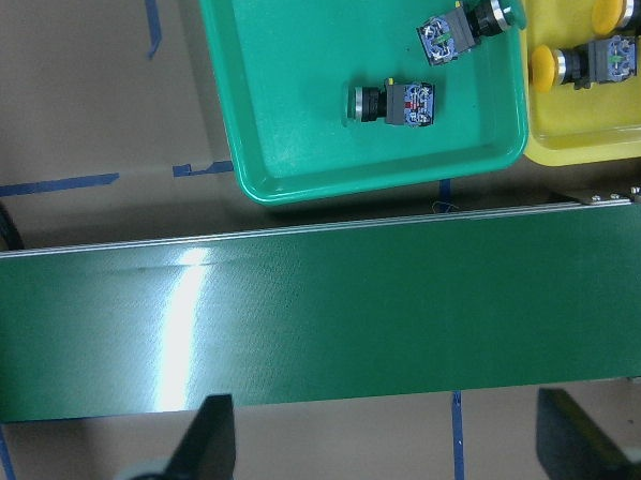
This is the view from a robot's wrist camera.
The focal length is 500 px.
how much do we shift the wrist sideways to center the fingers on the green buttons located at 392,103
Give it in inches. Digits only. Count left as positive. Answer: -1.0
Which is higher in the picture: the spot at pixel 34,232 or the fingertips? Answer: the spot at pixel 34,232
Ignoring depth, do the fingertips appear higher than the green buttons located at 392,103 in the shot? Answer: no
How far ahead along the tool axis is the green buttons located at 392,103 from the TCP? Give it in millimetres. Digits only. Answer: 268
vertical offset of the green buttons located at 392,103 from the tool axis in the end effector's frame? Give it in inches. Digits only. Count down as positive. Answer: -5.0
